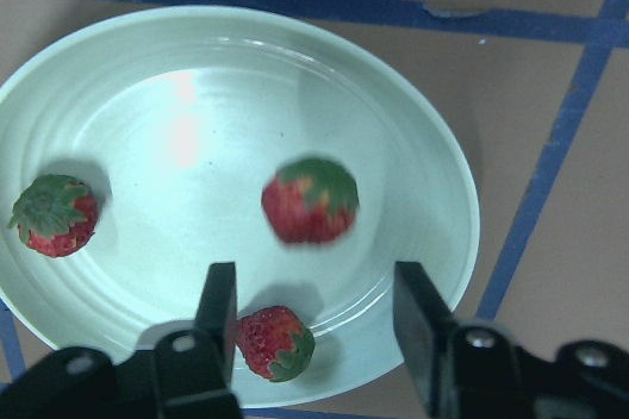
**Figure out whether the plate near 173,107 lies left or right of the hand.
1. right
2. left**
2. left

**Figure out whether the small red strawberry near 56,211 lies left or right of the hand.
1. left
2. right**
1. left

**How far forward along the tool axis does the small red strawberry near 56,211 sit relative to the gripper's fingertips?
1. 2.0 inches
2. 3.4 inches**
1. 2.0 inches

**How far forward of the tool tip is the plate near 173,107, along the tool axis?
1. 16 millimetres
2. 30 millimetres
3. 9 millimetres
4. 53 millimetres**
4. 53 millimetres

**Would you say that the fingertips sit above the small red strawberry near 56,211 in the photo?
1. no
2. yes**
1. no

